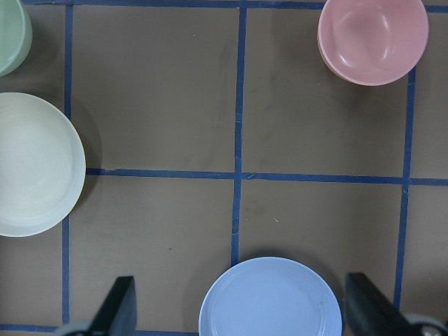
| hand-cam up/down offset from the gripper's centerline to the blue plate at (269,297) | 18.1 cm down. |
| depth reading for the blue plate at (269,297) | 50.1 cm. |
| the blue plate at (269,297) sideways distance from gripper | 7.0 cm right. |
